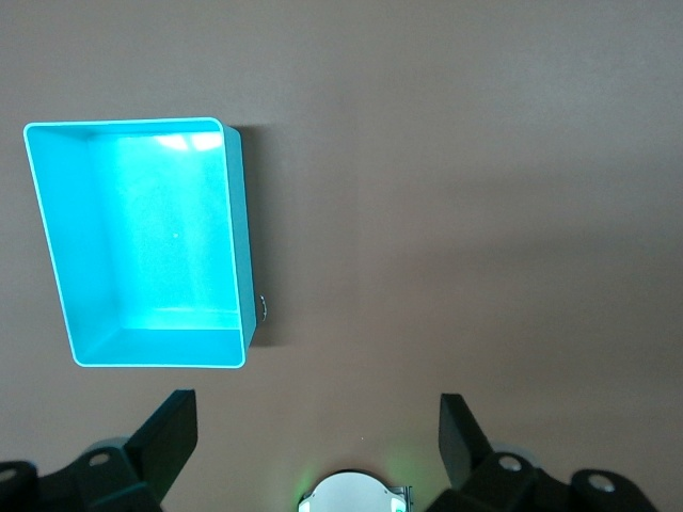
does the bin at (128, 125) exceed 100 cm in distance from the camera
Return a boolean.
False

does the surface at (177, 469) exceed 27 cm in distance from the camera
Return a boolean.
False

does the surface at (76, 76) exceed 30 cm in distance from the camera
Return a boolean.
True

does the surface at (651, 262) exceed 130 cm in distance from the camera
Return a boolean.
False

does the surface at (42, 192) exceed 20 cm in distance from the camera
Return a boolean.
True

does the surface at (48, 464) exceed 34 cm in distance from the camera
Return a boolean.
True

